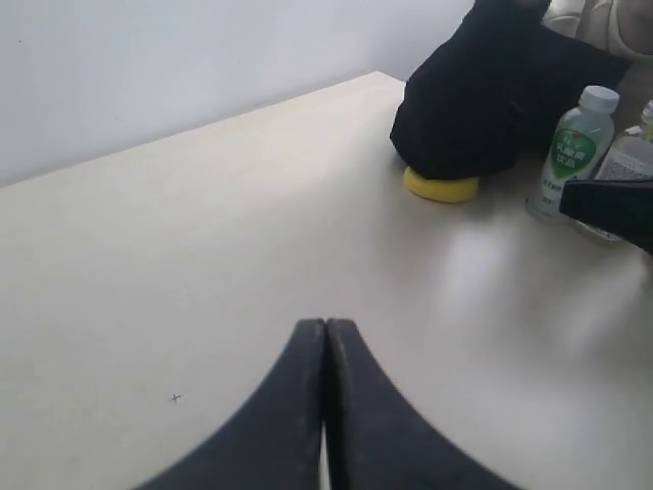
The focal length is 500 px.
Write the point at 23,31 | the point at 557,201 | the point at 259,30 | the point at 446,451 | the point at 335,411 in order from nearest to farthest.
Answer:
the point at 446,451
the point at 335,411
the point at 23,31
the point at 557,201
the point at 259,30

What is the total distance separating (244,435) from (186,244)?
0.531 metres

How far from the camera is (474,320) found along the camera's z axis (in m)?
0.526

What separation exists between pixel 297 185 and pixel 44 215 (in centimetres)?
31.3

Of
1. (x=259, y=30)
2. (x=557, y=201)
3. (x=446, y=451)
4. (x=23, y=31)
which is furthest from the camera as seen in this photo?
(x=259, y=30)

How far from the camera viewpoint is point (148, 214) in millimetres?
619

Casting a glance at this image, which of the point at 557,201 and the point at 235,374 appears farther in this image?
the point at 557,201

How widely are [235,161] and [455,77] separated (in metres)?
0.328

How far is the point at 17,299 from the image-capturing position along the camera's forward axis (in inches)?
19.52

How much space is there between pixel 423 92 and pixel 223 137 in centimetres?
32.9

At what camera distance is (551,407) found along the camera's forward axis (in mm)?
450

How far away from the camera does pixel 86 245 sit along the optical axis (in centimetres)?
56.6

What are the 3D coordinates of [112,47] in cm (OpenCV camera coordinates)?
(-27.2, -22.4, 65.0)

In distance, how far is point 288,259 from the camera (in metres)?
0.574

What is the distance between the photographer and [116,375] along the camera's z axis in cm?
43.8

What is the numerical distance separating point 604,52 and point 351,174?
369 mm

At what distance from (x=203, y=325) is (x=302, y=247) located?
0.155 metres

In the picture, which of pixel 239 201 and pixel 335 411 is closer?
pixel 335 411

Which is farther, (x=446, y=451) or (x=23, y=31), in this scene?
(x=23, y=31)

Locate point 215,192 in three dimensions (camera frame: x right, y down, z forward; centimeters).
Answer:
(-14.5, -4.0, 66.8)

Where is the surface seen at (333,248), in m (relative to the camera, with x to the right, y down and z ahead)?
(0.010, 0.031, 0.597)

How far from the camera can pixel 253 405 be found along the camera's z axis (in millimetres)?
79

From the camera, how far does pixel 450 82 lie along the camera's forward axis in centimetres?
60.1
